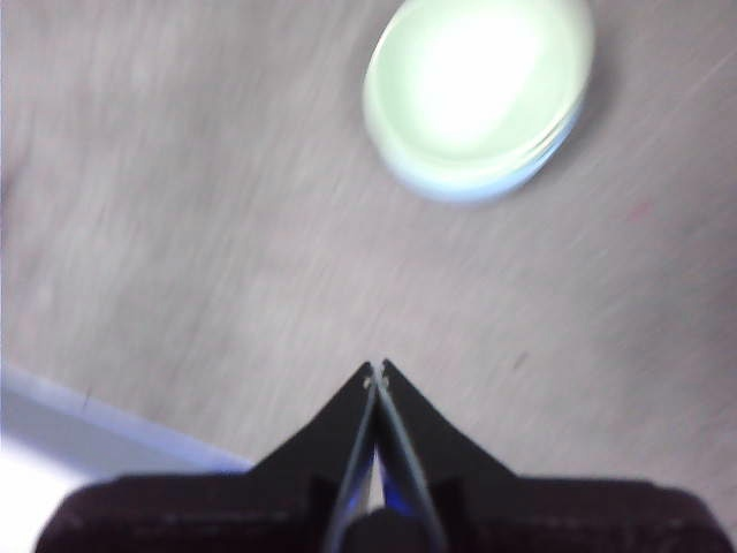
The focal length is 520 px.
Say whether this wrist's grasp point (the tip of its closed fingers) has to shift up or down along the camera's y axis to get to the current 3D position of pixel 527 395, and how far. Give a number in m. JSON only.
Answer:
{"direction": "down", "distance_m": 0.057}

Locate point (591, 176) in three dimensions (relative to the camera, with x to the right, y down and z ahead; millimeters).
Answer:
(158, -73, 387)

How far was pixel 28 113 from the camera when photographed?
1.778 feet

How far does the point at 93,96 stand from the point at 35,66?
10.0 centimetres

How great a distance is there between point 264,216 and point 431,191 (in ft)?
0.470

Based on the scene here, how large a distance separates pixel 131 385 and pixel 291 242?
6.89 inches

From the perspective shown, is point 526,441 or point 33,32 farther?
point 33,32

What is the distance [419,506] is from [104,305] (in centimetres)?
44.7

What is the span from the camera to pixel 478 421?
35.8 centimetres

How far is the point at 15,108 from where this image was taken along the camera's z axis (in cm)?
54.8

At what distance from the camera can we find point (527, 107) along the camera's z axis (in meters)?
0.401

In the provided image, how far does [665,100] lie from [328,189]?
0.266 metres

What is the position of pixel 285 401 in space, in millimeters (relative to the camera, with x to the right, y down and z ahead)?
(-70, 96, 393)

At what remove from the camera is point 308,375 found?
1.296 ft

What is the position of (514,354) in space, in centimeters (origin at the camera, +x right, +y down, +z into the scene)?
(9.6, 5.6, 36.4)

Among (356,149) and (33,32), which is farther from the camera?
(33,32)

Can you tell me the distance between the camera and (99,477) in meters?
0.419

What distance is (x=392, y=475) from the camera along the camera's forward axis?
0.103m

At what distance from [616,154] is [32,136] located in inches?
21.66

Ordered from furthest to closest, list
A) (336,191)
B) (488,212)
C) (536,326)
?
(336,191) > (488,212) > (536,326)

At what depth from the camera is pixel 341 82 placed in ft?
1.519

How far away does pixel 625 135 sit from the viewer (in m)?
0.389

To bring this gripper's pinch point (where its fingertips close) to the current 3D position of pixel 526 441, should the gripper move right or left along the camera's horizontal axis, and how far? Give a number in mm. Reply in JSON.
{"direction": "right", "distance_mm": 99}

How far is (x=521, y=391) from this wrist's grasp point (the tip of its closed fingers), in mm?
249

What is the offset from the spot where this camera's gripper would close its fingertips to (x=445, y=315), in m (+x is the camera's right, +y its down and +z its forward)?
(0.050, 0.004, 0.250)

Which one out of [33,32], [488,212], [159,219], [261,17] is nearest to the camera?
[488,212]
